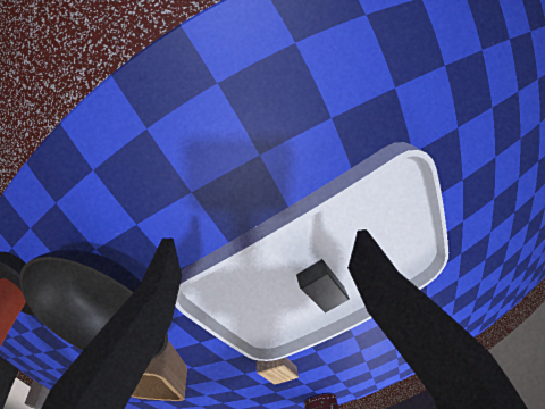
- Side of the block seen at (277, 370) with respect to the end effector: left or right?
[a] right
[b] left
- a
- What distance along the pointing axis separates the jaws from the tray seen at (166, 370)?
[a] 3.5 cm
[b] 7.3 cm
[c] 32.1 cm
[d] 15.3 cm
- a
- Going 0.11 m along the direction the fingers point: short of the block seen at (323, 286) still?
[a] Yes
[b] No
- b
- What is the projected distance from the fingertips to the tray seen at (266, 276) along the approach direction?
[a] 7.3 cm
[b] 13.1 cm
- a
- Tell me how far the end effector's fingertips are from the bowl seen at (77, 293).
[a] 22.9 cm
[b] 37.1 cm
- a
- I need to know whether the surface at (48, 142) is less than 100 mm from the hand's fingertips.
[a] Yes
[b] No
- b
